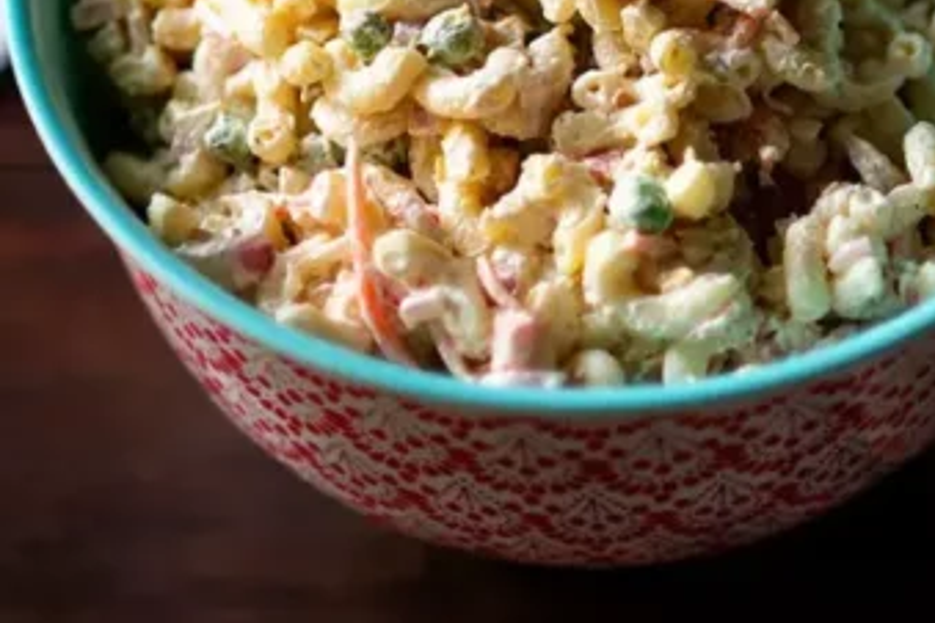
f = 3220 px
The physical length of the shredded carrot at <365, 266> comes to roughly 37mm.
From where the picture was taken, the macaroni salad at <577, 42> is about 546mm away.
